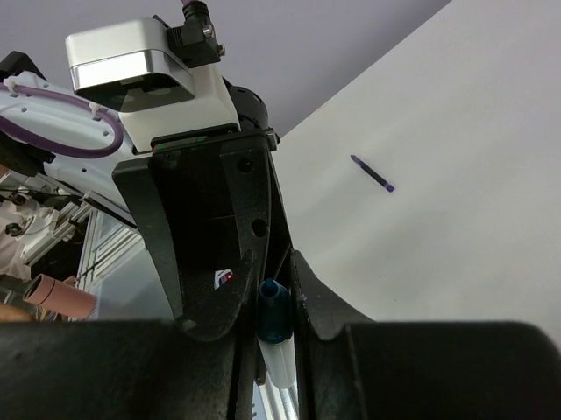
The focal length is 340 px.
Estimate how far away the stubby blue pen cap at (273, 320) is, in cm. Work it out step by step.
True size ~ 2.3 cm
Opposite edges: (272, 279), (275, 343)
Size in the image = sqrt((275 - 272)**2 + (343 - 279)**2) = 64 px
Distance from the camera = focal length * true size / size in the image = 340 * 2.3 / 64 = 12.2 cm
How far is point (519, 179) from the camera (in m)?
0.407
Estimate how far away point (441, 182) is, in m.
0.467
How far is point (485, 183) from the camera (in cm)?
43.0
